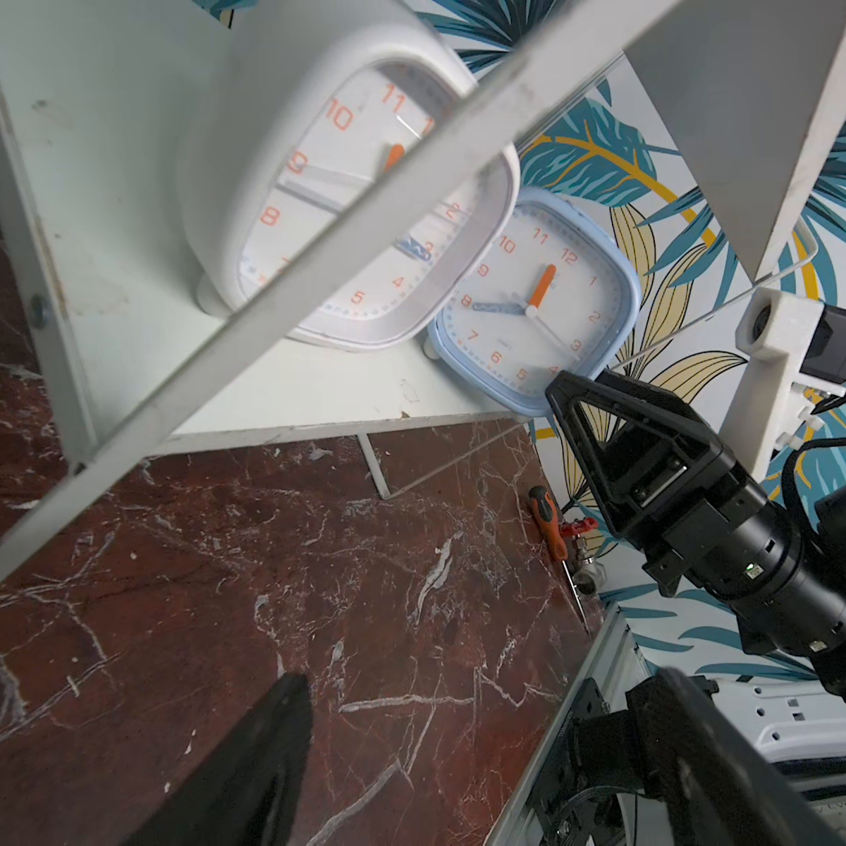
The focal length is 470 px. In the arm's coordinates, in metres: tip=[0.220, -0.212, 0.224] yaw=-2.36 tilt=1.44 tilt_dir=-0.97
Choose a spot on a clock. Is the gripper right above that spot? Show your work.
Clock: at (539, 312)
Where the gripper would land: (23, 845)
Error right in the image ~ 0.029 m
Error up in the image ~ 0.175 m
Image right, in the arm's axes = (cos(yaw), sin(yaw)) = (cos(-2.36), sin(-2.36)) = (-0.710, -0.704)
Image up, in the arm's axes = (-sin(yaw), cos(yaw)) = (0.704, -0.710)
Move = error right * image right + error up * image up = 0.029 * (-0.710, -0.704) + 0.175 * (0.704, -0.710) = (0.103, -0.145) m
Target = tip + move = (0.220, -0.212) + (0.103, -0.145) = (0.323, -0.357) m
Length of the move = sqrt(0.103**2 + (-0.145)**2) = 0.178 m
Lined up (within 0.02 m)? 0.178 >= 0.02, so no
